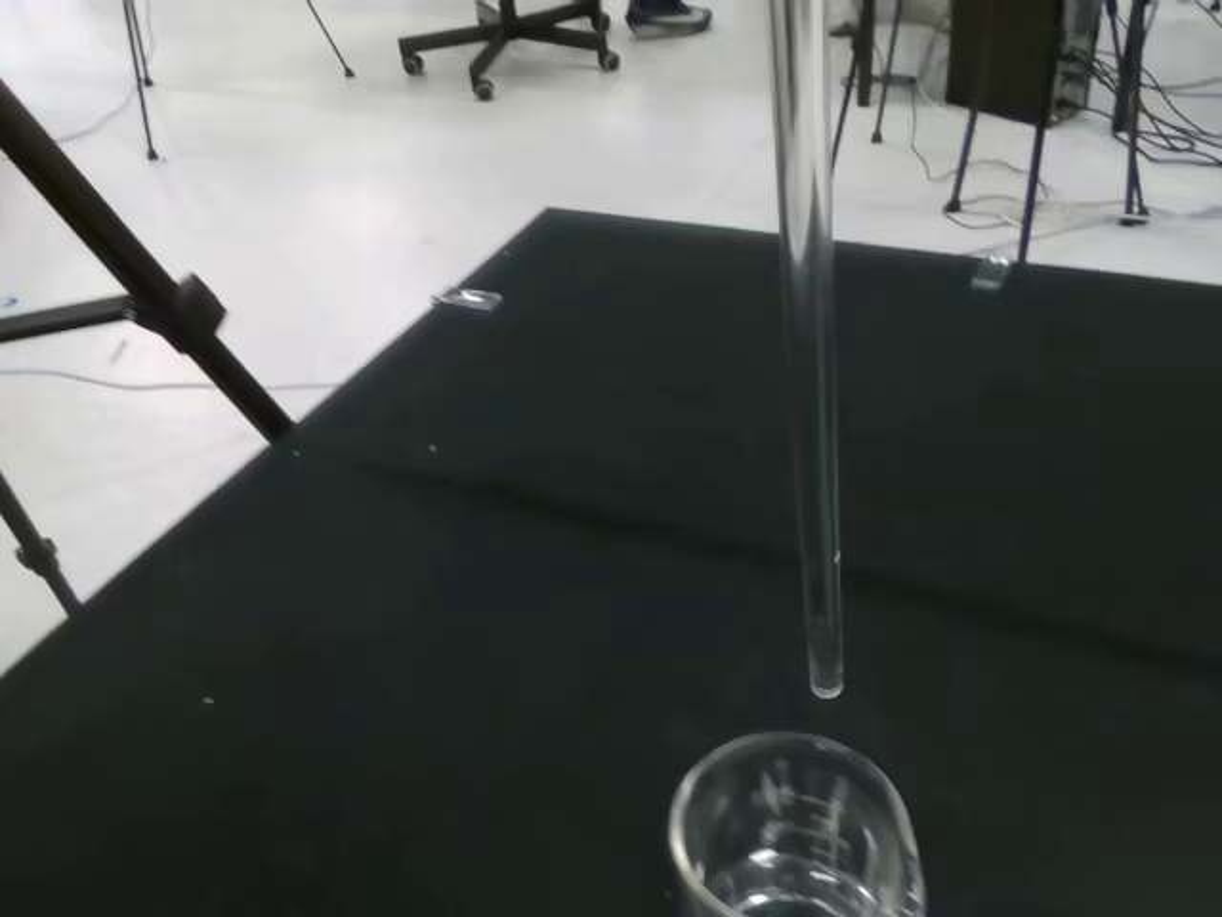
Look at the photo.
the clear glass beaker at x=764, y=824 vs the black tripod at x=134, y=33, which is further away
The black tripod.

